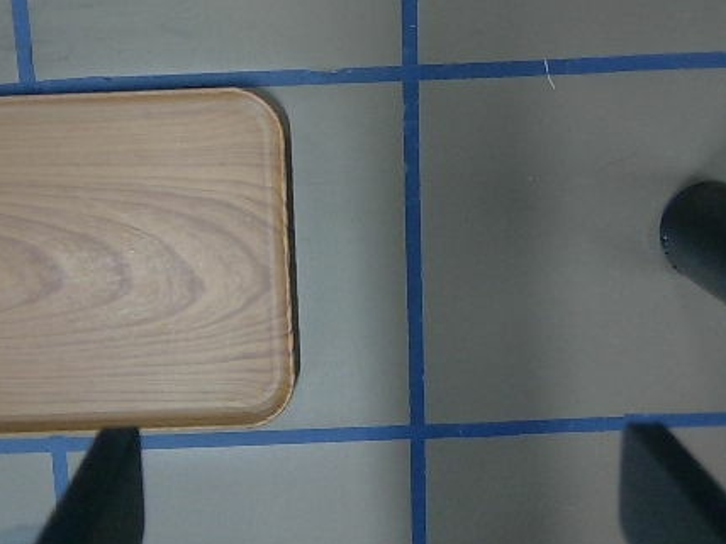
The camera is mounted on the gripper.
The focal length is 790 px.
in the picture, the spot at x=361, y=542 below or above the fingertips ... Below
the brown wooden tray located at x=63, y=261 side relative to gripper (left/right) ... Left
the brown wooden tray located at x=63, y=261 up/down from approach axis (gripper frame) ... 5 centimetres down
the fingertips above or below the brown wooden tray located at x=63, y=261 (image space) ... Below
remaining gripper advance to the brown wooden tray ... 35 centimetres
